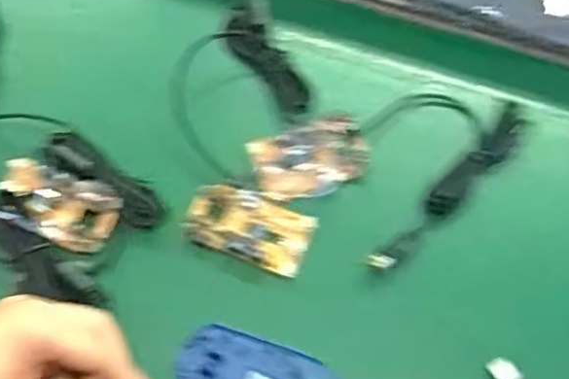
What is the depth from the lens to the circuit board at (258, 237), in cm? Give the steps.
Edges: (190, 202), (308, 251)
Physical span across the line of sight ≈ 8.5 cm
Apparent span = sqrt((308 - 190)^2 + (251 - 202)^2) = 128 px
Focal length ≈ 680 px
Depth = focal length * physical span / apparent span = 680 * 8.5 / 128 = 45.2 cm
